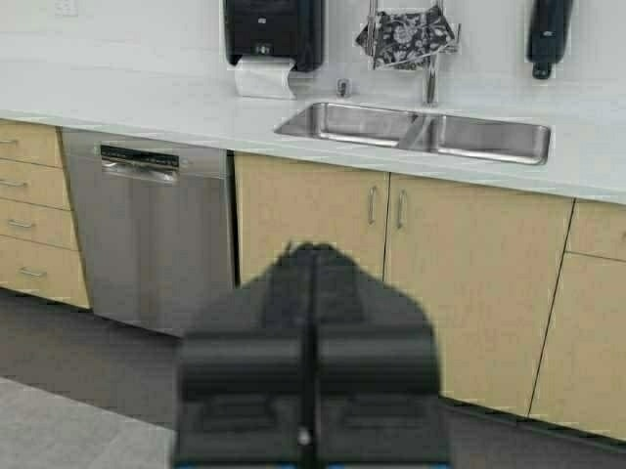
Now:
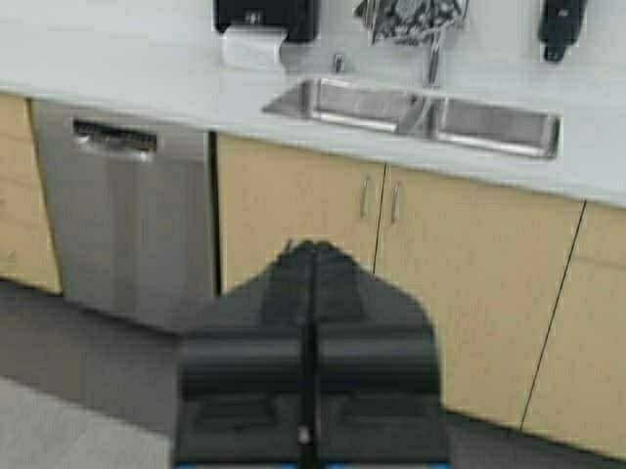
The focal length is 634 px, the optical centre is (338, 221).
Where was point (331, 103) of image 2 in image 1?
[337, 124]
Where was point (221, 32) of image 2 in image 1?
[234, 64]
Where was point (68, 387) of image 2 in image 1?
[99, 397]
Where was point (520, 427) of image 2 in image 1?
[527, 416]
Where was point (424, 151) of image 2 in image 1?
[424, 162]
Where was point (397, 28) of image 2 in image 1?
[396, 54]
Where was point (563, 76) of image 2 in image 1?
[552, 91]
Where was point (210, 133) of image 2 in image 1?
[227, 153]
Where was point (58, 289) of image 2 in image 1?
[88, 305]
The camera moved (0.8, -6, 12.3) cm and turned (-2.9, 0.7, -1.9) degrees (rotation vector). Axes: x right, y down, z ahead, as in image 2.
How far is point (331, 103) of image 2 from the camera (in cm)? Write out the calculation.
Same point in image 1: (337, 124)
Lens distortion: small
Without the rotation = (337, 124) rotated by (2.9, -0.7, 1.9) degrees = (333, 91)
Disparity in y = 91 - 103 = -12 px
Pixels from centre = 91 - 221 = -130 px
Depth = (focal length · move down - pixels from centre · move ahead) / disparity = (634 · (-6) - (-130) · 12.3) / (-12) = (-3804 - (-1599)) / (-12) = -2205 / (-12) = 183.8 cm
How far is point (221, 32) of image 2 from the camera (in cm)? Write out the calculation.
Same point in image 1: (234, 64)
Lens distortion: small
Without the rotation = (234, 64) rotated by (2.9, -0.7, 1.9) degrees = (230, 26)
Disparity in x = 230 - 221 = 9 px, too small to triangulate
Depth ≈ 177.8 cm
